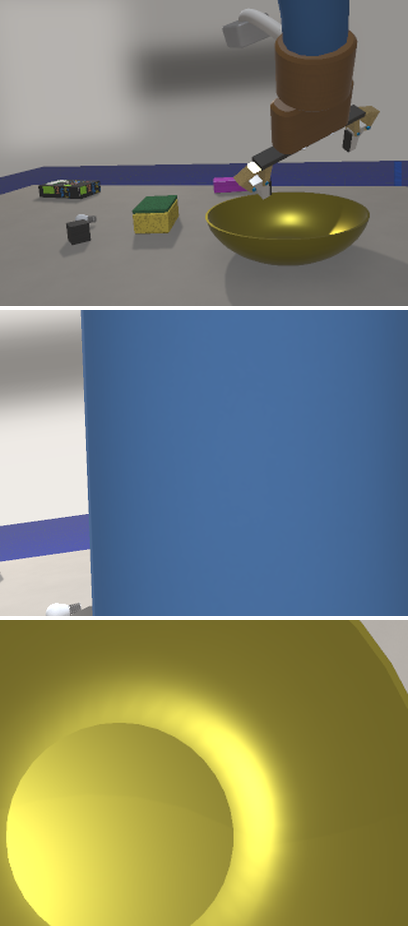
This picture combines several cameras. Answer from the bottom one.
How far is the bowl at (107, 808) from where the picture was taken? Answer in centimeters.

around 24.8cm

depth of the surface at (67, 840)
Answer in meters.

around 0.243m

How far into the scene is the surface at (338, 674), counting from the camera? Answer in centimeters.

around 24.8cm

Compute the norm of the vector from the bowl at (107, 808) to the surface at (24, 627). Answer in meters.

around 0.067m

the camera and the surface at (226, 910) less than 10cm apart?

no

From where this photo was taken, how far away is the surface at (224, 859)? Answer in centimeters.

around 25.7cm

